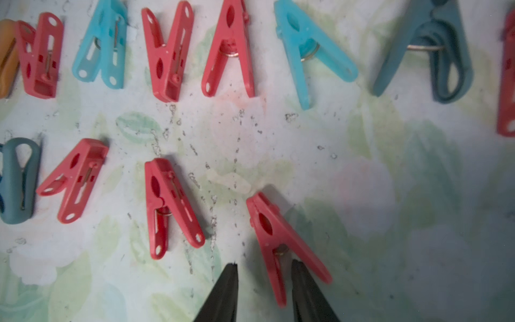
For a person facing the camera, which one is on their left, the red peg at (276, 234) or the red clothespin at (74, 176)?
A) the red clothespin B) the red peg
B)
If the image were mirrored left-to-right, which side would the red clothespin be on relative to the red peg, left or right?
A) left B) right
B)
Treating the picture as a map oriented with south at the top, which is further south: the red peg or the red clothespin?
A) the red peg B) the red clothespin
B)
